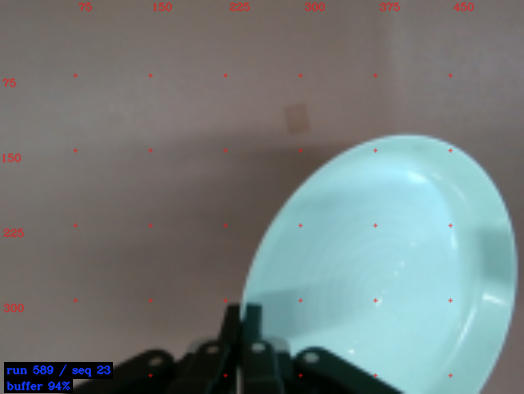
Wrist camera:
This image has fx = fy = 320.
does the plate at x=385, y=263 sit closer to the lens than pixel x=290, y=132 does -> Yep
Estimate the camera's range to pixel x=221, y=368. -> Approx. 10.6 centimetres
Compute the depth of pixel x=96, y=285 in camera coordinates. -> Approx. 48.4 centimetres
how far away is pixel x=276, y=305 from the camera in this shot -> Approx. 14.8 centimetres
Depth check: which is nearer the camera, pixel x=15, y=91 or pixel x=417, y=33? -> Pixel x=417, y=33
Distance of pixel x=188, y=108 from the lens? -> Approx. 37.0 centimetres
